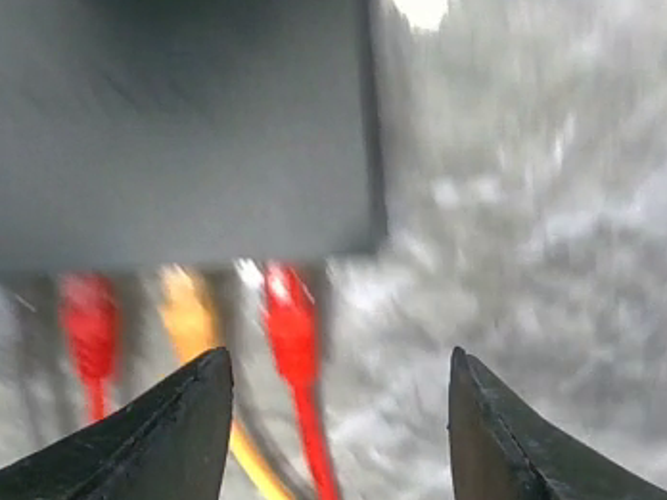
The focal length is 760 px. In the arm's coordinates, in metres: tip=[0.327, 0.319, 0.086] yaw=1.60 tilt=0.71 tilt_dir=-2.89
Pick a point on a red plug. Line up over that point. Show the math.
Red plug: pixel (87, 295)
Where the gripper would land: (391, 299)
Error right in the image ~ -0.085 m
Error up in the image ~ 0.002 m
Image right, in the arm's axes = (cos(yaw), sin(yaw)) = (cos(1.60), sin(1.60)) = (-0.029, 1.000)
Image up, in the arm's axes = (-sin(yaw), cos(yaw)) = (-1.000, -0.029)
Move = error right * image right + error up * image up = -0.085 * (-0.029, 1.000) + 0.002 * (-1.000, -0.029) = (0.000, -0.085) m
Target = tip + move = (0.327, 0.319) + (0.000, -0.085) = (0.327, 0.234) m
Length of the move = sqrt(0.000**2 + (-0.085)**2) = 0.085 m
Lined up to begin with (within 0.02 m)? 0.085 >= 0.02, so no
